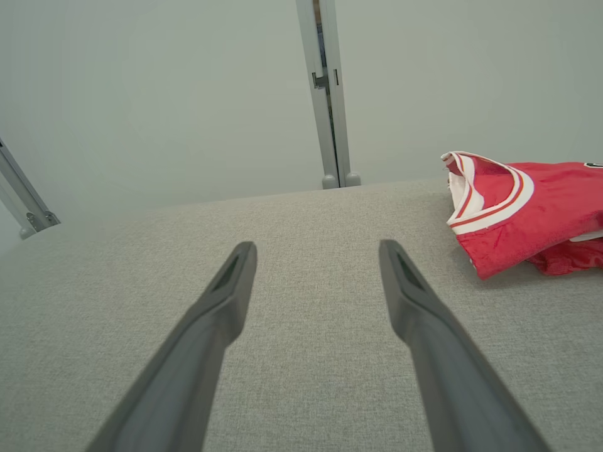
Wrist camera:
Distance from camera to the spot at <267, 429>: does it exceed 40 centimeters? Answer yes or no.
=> no
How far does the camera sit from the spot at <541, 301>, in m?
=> approx. 0.258 meters
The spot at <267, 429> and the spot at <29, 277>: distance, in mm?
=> approx. 446 millimeters
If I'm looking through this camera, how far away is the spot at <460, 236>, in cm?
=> approx. 28.3 centimeters
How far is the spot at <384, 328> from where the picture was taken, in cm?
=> approx. 26.5 centimeters
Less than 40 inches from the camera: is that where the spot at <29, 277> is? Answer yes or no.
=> yes
